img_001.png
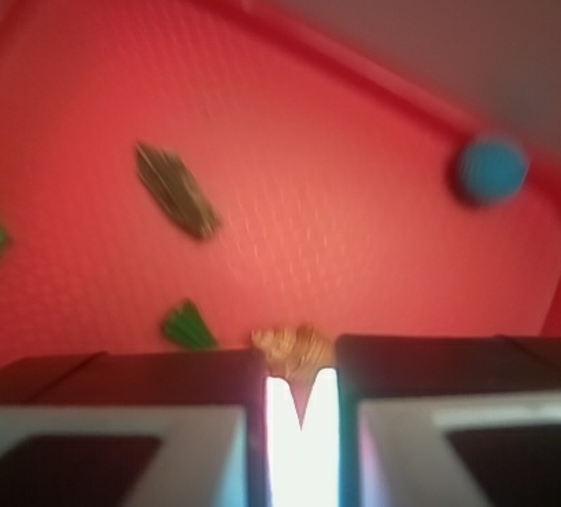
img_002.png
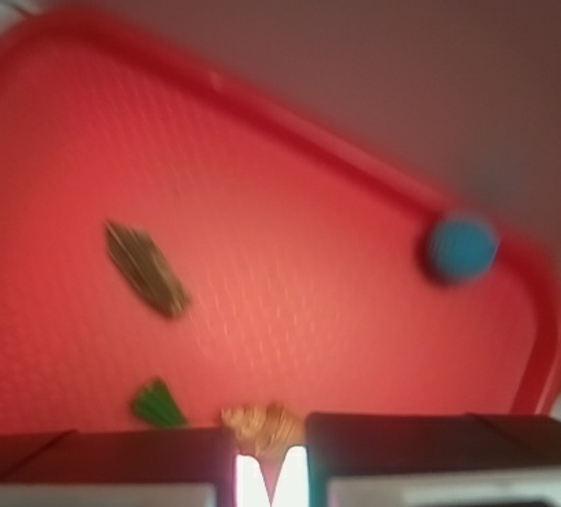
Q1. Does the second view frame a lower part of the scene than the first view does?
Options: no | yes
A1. no

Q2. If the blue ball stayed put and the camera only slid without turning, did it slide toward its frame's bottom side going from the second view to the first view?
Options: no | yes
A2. yes

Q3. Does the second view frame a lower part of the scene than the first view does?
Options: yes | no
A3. no

